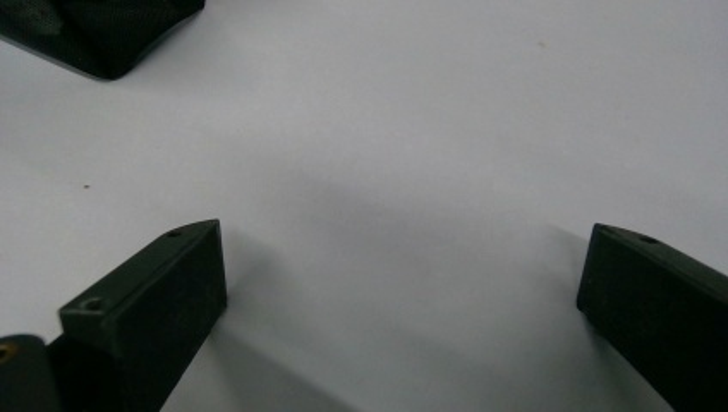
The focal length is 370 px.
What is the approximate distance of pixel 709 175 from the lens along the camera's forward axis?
0.12m

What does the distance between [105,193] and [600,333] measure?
0.14m

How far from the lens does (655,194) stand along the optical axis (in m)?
0.11

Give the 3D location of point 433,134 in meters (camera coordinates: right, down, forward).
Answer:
(0.023, -0.023, 0.121)

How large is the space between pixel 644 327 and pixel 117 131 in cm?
15.0

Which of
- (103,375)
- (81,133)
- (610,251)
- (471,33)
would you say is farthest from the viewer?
(471,33)

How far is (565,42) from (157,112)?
0.15 meters

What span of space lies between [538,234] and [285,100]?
0.297ft

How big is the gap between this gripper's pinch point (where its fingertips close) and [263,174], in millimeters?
42

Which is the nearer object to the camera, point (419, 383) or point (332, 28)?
point (419, 383)

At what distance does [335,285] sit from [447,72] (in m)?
0.09

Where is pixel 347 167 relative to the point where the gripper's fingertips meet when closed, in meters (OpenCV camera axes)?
(-0.014, -0.018, 0.003)

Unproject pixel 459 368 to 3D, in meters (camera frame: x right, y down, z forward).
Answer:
(0.023, 0.039, 0.089)

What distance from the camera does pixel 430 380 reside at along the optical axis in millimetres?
88

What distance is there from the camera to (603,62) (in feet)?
0.45

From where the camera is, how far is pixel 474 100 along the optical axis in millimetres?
128

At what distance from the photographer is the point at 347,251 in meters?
0.10

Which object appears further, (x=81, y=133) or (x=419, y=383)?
(x=81, y=133)

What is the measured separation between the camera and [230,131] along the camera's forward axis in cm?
12.1

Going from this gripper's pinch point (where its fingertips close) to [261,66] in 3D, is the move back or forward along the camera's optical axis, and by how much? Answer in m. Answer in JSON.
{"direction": "forward", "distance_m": 0.023}

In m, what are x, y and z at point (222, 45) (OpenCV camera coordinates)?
(-0.053, -0.061, 0.140)

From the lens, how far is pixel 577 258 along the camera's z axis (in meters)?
0.10

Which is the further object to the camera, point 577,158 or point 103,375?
point 577,158

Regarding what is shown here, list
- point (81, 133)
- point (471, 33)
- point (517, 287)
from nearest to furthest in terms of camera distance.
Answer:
point (517, 287)
point (81, 133)
point (471, 33)

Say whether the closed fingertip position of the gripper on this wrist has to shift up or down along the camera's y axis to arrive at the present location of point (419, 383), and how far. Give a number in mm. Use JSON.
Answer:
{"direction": "down", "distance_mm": 36}

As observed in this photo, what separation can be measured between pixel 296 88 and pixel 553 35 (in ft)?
0.33

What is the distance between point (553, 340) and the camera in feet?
0.30
